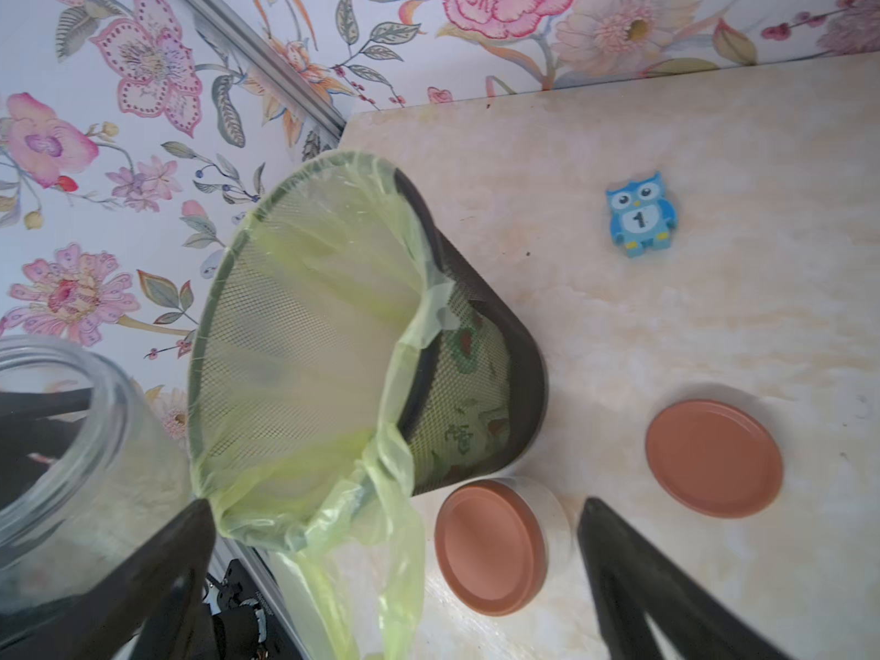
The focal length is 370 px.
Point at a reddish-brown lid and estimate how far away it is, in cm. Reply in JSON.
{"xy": [713, 455], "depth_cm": 28.4}
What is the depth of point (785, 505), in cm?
26.8
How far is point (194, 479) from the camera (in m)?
0.248
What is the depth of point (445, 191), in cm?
53.8
